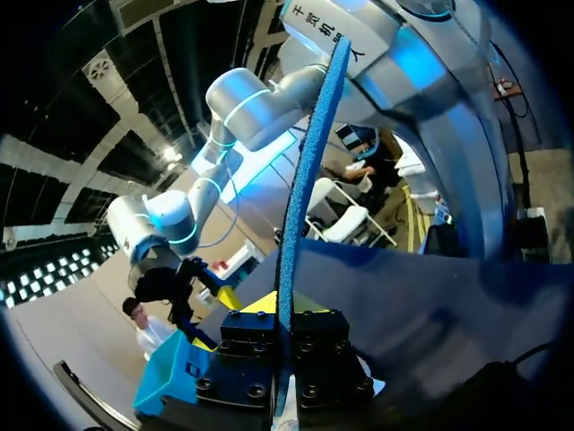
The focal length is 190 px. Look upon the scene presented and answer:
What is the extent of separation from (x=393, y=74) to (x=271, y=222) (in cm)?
212.7

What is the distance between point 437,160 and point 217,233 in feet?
7.476

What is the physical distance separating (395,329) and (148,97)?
17.054 ft

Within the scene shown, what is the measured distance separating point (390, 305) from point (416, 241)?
1.282m

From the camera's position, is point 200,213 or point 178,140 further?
point 178,140

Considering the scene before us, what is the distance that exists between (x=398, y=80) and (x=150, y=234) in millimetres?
529

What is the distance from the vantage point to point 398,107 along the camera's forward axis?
0.295m

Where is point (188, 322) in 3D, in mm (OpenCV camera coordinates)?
(-160, 170, 251)

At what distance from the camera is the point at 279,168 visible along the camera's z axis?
7.117ft

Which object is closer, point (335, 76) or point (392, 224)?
point (335, 76)

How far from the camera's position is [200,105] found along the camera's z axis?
453.4 centimetres

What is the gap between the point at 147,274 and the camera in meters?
0.198

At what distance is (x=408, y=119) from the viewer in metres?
0.398

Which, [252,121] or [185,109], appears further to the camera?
[185,109]

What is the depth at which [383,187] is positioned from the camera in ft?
7.048

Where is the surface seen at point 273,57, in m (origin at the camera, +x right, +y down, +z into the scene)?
(-0.375, -4.860, 4.150)

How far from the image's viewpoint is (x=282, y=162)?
2.149 metres

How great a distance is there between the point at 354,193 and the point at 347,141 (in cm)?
90.1

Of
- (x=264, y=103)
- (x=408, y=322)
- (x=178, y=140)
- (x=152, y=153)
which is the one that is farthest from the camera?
(x=178, y=140)

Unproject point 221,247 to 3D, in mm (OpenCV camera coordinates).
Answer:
(-807, 344, 2265)

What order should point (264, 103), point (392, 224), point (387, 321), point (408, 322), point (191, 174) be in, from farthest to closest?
point (191, 174), point (392, 224), point (264, 103), point (387, 321), point (408, 322)

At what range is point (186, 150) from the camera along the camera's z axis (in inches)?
210.58

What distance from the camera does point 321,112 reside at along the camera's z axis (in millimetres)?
64
